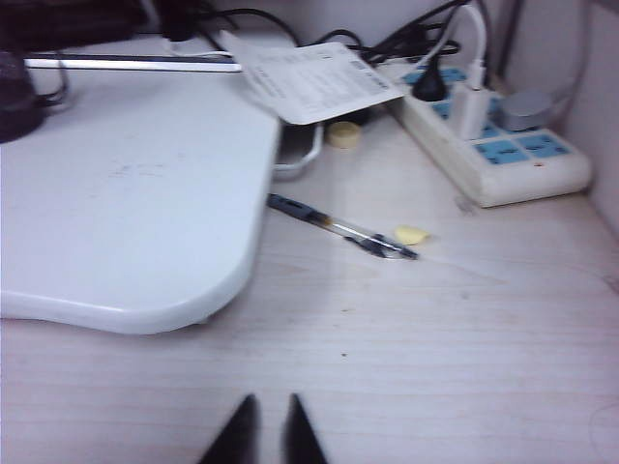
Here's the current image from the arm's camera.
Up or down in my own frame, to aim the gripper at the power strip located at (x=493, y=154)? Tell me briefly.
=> You'd move down.
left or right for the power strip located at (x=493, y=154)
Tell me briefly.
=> Hmm, right.
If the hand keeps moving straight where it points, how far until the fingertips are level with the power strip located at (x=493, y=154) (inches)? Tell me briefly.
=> 10.9 inches along the approach axis.
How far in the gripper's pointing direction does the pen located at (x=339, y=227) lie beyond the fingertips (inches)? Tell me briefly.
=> Still 8.8 inches.
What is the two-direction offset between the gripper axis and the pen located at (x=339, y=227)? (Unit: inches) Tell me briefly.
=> You'd move 0.9 inches right and 3.6 inches down.
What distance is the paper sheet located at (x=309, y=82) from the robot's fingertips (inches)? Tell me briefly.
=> Roughly 14.0 inches.
